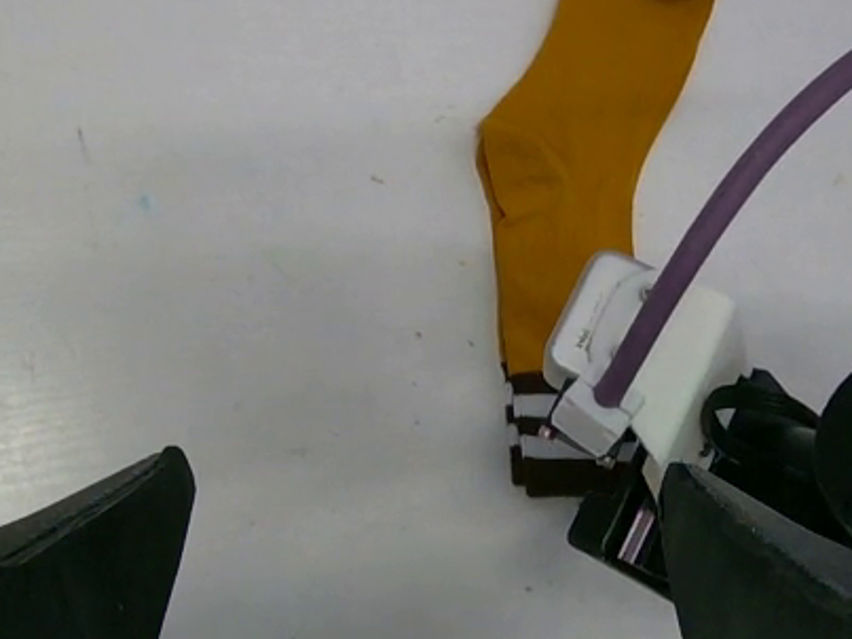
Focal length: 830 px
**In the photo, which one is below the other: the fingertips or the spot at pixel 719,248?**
The fingertips.

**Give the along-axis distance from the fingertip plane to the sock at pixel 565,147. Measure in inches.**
11.0 in.

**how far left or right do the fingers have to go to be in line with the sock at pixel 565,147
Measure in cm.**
Right by 5.8 cm.

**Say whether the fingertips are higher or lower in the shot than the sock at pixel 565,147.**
Lower.

